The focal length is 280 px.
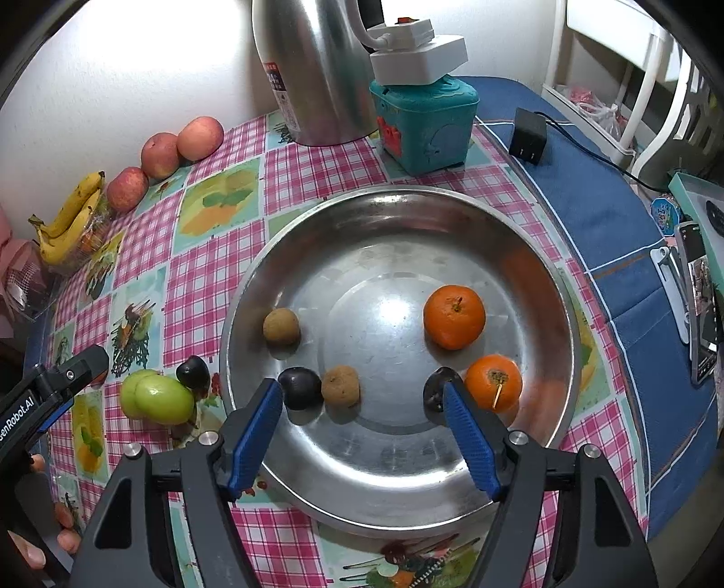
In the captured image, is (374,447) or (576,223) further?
(576,223)

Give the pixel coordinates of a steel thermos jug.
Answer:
(317, 68)

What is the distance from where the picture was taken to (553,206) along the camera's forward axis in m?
0.20

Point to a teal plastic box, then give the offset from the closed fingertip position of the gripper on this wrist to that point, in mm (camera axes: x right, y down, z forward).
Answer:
(426, 122), offset (50, -184, 47)

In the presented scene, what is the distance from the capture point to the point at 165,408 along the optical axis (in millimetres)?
155

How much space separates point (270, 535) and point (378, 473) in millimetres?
96

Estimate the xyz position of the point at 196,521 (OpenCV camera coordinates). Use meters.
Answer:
(-0.037, 0.047, 0.040)

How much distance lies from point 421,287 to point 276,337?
0.349 feet

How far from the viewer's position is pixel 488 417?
0.265 ft

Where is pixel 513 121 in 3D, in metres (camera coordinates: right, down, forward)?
(0.202, -0.251, 0.262)

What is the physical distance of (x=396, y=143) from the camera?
217mm

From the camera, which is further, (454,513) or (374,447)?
(374,447)

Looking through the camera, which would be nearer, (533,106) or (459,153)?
(459,153)

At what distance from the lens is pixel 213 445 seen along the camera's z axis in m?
0.07

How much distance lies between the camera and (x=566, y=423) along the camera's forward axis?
117 mm

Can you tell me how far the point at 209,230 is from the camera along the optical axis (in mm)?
251

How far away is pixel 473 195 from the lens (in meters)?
0.22

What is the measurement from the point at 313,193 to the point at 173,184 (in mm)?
254

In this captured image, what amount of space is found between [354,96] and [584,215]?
26.5 centimetres
